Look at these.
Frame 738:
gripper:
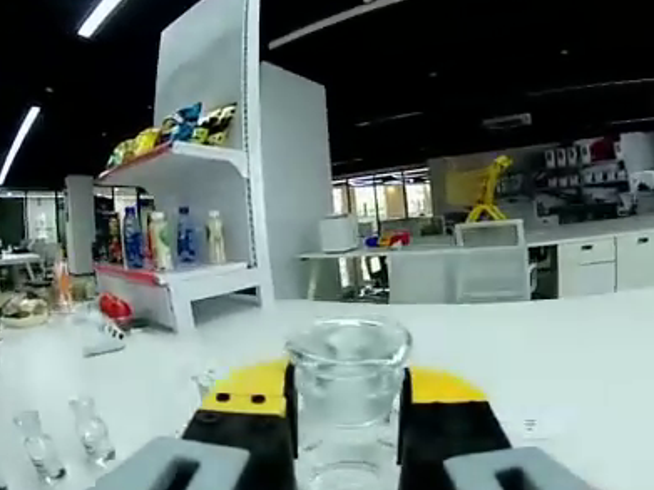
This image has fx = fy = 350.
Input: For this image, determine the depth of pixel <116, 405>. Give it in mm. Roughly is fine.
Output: Approx. 498 mm.
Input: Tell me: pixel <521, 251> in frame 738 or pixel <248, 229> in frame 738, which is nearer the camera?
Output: Pixel <521, 251> in frame 738.
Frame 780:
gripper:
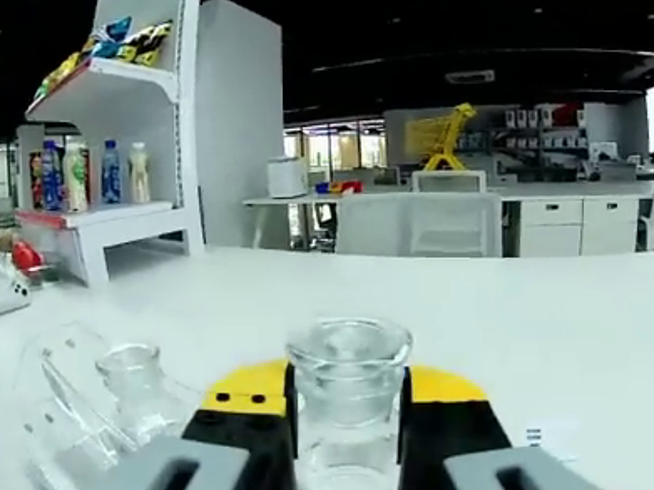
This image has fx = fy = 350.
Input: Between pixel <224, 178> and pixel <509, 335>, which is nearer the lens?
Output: Pixel <509, 335>.
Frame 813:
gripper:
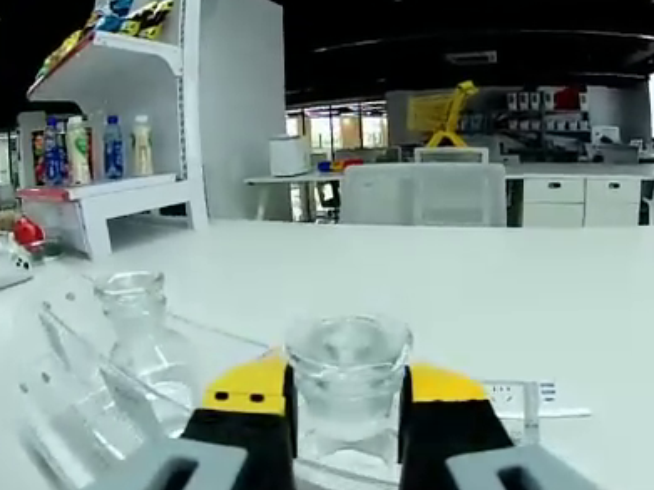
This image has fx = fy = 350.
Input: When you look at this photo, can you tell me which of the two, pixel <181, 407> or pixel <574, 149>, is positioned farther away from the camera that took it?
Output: Pixel <574, 149>.
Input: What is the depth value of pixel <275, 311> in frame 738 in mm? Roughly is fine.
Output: Approx. 1146 mm.
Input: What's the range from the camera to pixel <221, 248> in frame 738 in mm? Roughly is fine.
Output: Approx. 1177 mm.
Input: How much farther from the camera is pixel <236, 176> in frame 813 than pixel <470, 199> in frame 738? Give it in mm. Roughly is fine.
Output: 472 mm.
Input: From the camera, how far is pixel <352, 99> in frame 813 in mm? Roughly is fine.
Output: Approx. 4967 mm.
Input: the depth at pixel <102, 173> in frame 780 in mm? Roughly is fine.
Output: Approx. 1003 mm.
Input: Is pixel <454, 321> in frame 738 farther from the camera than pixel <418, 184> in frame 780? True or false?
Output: False.
